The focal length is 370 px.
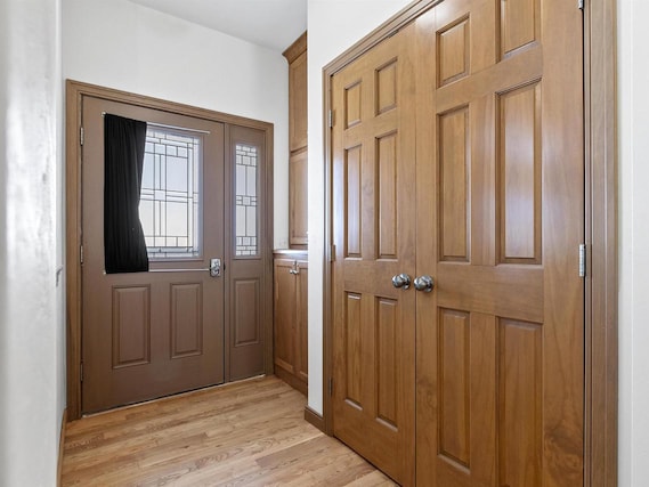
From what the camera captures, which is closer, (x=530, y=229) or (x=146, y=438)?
(x=530, y=229)

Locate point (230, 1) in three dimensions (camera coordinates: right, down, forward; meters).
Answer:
(-0.65, -1.69, 2.57)

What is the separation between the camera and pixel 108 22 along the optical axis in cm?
248

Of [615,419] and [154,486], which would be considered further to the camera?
[154,486]

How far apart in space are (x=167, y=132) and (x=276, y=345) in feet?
6.22

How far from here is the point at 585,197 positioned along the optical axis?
1.05m

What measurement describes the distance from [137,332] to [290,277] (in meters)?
1.15

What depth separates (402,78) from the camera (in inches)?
65.4

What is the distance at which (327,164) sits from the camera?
2.13 metres

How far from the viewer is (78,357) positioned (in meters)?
2.36

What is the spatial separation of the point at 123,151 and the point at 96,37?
75 cm

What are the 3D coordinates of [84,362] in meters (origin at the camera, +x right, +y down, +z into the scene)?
(-1.56, 0.77, 2.41)

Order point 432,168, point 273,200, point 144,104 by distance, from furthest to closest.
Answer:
point 273,200 > point 144,104 > point 432,168

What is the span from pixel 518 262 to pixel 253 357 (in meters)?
2.39

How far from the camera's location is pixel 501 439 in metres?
1.27

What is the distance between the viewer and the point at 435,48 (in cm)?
150

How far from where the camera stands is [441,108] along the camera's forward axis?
148 cm

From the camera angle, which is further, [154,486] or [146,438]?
[146,438]

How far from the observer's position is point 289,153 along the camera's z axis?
3.27 meters

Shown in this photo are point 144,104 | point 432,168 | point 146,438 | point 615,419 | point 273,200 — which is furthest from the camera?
point 273,200

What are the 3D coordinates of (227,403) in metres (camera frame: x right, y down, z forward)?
(-0.68, 1.13, 2.59)

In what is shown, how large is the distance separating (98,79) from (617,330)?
303cm

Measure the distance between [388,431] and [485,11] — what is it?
1.78 metres
